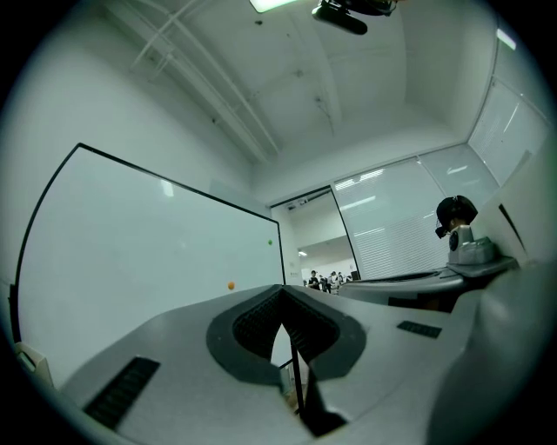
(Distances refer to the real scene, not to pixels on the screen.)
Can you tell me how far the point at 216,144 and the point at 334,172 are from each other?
167.1 cm

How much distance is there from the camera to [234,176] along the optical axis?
179.6 cm

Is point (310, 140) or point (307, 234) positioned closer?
point (310, 140)

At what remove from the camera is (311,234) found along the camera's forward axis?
3442 mm

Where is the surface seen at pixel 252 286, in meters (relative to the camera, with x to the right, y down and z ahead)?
(-0.128, 0.314, 0.589)

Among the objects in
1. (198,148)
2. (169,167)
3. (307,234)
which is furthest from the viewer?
(307,234)

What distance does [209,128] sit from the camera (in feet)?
4.81

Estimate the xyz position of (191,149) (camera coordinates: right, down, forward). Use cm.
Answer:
(-95.5, -79.4, 117.4)

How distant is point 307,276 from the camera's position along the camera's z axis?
3.32 m

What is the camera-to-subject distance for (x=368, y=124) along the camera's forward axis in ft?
5.40

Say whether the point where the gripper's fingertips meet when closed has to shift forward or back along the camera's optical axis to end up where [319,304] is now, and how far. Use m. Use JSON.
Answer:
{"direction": "back", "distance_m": 0.039}

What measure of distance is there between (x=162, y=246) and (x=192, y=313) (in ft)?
1.56

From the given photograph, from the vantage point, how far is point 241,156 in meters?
2.10

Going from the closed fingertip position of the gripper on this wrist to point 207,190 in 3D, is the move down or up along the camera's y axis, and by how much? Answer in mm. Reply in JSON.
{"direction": "up", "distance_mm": 377}

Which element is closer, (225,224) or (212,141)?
(225,224)

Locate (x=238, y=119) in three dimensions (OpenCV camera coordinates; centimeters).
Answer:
(-57.9, -146.8, 156.3)

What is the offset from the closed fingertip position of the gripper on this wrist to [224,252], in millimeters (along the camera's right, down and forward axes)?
(-250, 86, 444)

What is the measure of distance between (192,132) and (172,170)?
66.0 centimetres

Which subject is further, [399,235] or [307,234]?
[307,234]

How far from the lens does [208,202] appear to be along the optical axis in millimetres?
579

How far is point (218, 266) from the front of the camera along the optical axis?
1.649 ft

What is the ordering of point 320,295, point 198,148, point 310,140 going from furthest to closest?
point 310,140 → point 198,148 → point 320,295

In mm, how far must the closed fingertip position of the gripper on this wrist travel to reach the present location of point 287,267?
2807

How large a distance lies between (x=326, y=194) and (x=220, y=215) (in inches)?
137.88

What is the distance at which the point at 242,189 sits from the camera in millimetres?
1888

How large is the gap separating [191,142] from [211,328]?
1.76 meters

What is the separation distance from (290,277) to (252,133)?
2872 millimetres
